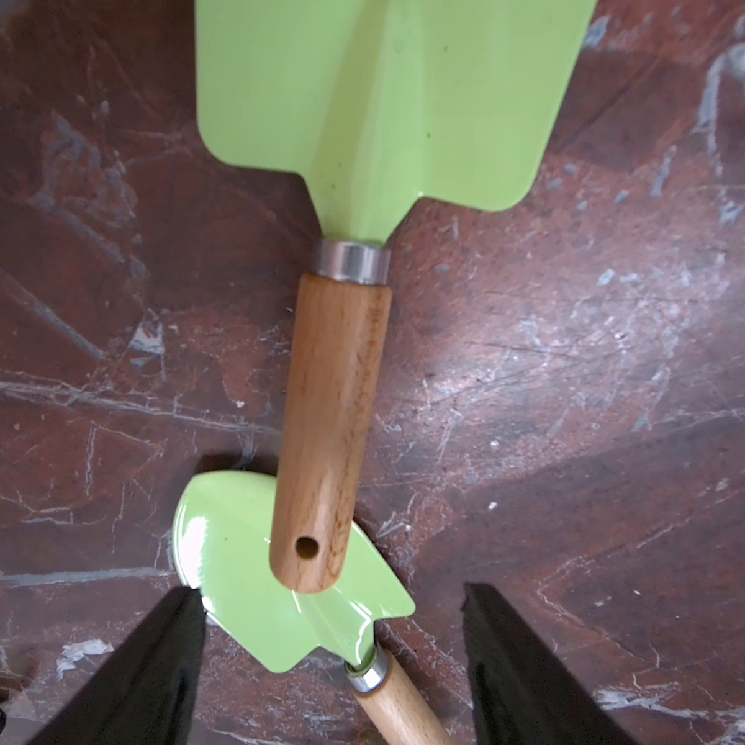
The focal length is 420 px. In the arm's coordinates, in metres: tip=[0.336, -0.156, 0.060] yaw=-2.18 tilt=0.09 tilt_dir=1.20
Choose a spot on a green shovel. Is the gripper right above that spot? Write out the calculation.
Green shovel: at (397, 99)
Spot straight below the gripper: (336, 543)
Error right in the image ~ 0.010 m
Error up in the image ~ 0.095 m
Image right, in the arm's axes = (cos(yaw), sin(yaw)) = (cos(-2.18), sin(-2.18)) = (-0.572, -0.820)
Image up, in the arm's axes = (-sin(yaw), cos(yaw)) = (0.820, -0.572)
Move = error right * image right + error up * image up = 0.010 * (-0.572, -0.820) + 0.095 * (0.820, -0.572) = (0.072, -0.063) m
New position = tip + move = (0.336, -0.156) + (0.072, -0.063) = (0.408, -0.219) m
Length of the move = sqrt(0.072**2 + (-0.063)**2) = 0.096 m
Lined up (within 0.02 m)? 0.096 >= 0.02, so no
